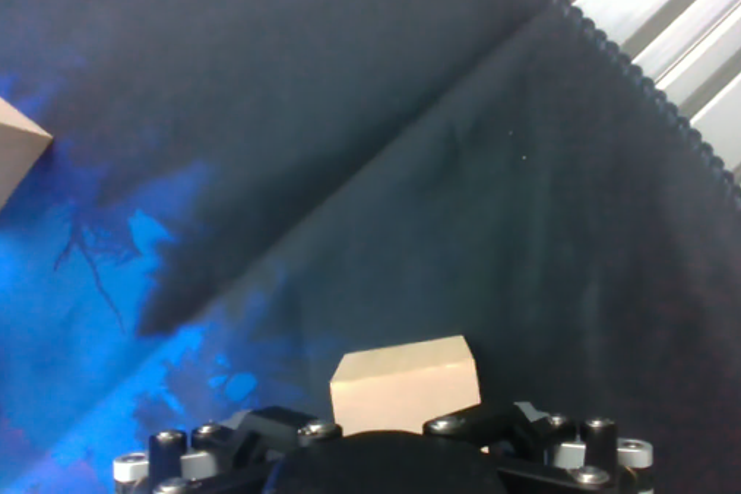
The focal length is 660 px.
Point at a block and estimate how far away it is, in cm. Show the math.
Location: (401, 385)
Edge pixels: (331, 400), (476, 378)
Size in the image = sqrt((476 - 331)**2 + (400 - 378)**2) = 147 px
Physical size ~ 5.7 cm
Depth = focal length * physical size / size in the image = 660 * 5.7 / 147 = 25.6 cm
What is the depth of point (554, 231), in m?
0.32
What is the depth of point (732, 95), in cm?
31.7
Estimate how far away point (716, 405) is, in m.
0.31
